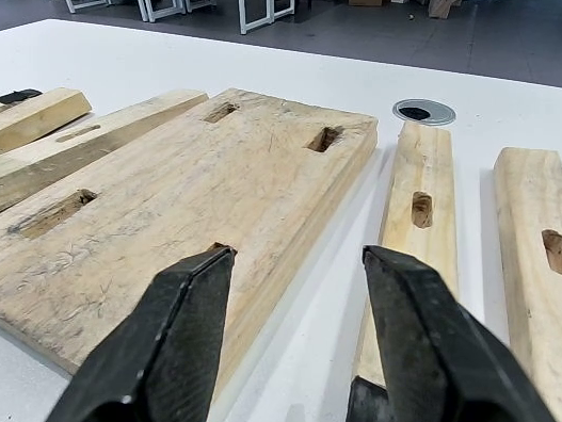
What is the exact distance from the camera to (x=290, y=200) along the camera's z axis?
0.181m

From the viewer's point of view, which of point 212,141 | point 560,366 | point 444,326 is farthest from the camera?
point 212,141

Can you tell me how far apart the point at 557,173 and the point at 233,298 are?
219 mm

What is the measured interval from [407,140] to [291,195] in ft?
0.371

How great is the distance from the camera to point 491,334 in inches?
2.22

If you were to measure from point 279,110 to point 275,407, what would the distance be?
22.0cm

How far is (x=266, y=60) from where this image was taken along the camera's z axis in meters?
0.453

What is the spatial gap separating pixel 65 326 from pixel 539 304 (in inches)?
7.47

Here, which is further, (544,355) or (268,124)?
(268,124)

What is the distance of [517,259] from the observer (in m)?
0.150

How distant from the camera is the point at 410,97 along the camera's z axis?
0.351 meters

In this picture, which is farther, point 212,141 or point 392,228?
point 212,141

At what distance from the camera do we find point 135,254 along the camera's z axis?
0.151m

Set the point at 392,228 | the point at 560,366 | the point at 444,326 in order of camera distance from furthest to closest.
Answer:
the point at 392,228
the point at 560,366
the point at 444,326

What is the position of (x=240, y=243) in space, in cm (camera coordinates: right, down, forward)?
(-1.9, 1.6, 15.7)

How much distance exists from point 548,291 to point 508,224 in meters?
0.052

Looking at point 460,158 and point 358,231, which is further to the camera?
point 460,158

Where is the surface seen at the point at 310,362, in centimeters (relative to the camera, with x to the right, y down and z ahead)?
(1.3, 6.6, 13.6)

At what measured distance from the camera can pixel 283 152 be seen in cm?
22.2

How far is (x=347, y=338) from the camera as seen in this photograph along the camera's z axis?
0.144 m

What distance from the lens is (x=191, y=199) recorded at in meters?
0.183

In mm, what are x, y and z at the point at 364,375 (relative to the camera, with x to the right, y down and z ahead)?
(29, 58, 109)
